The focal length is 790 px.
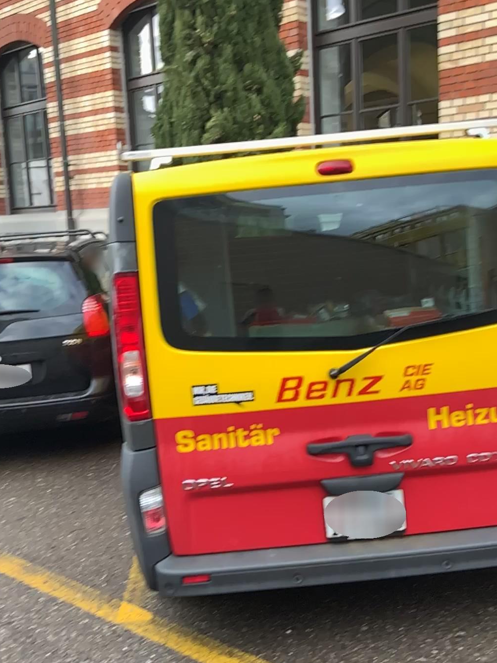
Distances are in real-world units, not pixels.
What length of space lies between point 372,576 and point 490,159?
1.68m

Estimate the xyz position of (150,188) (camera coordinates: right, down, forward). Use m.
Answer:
(-0.36, -0.52, 2.86)

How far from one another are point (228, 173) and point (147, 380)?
820mm

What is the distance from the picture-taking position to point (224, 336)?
9.50ft

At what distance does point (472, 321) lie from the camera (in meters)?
2.87

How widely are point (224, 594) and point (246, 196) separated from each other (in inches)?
67.6

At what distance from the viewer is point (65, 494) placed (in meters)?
4.85

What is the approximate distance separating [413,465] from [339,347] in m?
0.53

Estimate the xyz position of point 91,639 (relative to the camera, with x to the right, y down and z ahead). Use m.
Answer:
(-0.63, 1.24, 3.19)

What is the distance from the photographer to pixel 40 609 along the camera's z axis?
11.4 ft

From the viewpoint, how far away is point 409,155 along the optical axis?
2.85m

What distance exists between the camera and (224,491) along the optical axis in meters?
2.95

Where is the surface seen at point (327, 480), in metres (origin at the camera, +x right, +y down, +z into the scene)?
(0.30, 0.56, 2.93)

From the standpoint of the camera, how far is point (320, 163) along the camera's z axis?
2.87 meters

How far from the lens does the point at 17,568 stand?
3.91 metres

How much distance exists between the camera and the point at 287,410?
2910mm

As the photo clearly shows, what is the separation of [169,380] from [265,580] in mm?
867

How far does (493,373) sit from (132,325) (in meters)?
1.36
